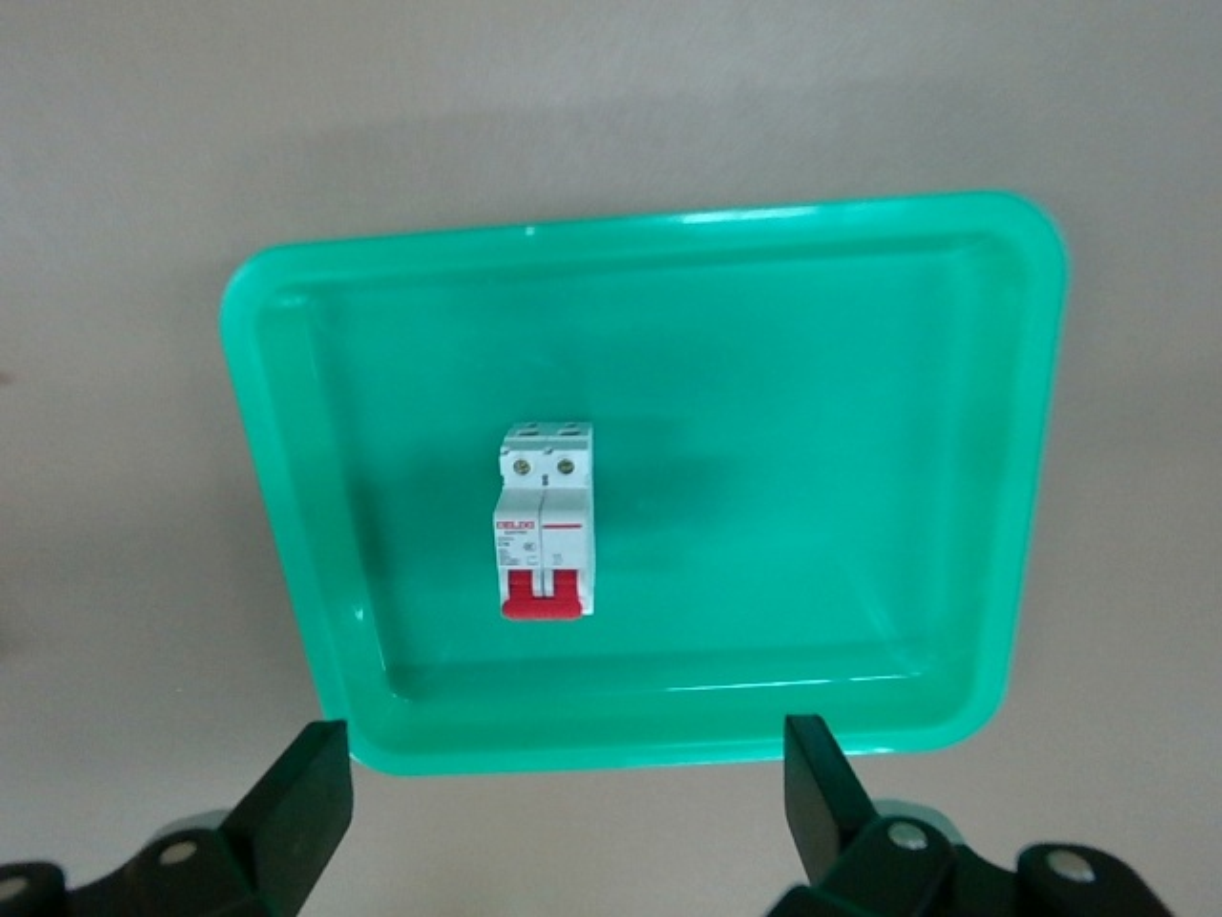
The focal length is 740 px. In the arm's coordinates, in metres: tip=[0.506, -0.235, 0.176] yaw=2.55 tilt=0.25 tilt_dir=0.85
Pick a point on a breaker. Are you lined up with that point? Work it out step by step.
Breaker: pixel (545, 507)
Spot straight below the gripper: (596, 470)
Gap right in the picture ≈ -0.019 m
Gap up in the picture ≈ -0.006 m
Picture right, in the arm's axes = (cos(yaw), sin(yaw)) = (cos(2.55), sin(2.55)) = (-0.830, 0.558)
Picture up, in the arm's axes = (-sin(yaw), cos(yaw)) = (-0.558, -0.830)
Move = gap right × picture right + gap up × picture up = -0.019 × (-0.830, 0.558) + (-0.006) × (-0.558, -0.830) = (0.019, -0.006) m
New position = tip + move = (0.506, -0.235) + (0.019, -0.006) = (0.525, -0.241) m
Distance to move = √(0.019² + (-0.006)²) = 0.01992 m
Lined up (within 0.02 m)? 0.01992 < 0.02, so yes
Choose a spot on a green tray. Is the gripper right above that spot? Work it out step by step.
Green tray: pixel (812, 383)
Spot straight below the gripper: (596, 470)
Gap right in the picture ≈ 0.094 m
Gap up in the picture ≈ 0.029 m
Picture right, in the arm's axes = (cos(yaw), sin(yaw)) = (cos(2.55), sin(2.55)) = (-0.830, 0.558)
Picture up, in the arm's axes = (-sin(yaw), cos(yaw)) = (-0.558, -0.830)
Move = gap right × picture right + gap up × picture up = 0.094 × (-0.830, 0.558) + 0.029 × (-0.558, -0.830) = (-0.094, 0.028) m
New position = tip + move = (0.506, -0.235) + (-0.094, 0.028) = (0.412, -0.207) m
Distance to move = √((-0.094)² + 0.028²) = 0.098 m
Lined up (within 0.02 m)? 0.098 ≥ 0.02, so no
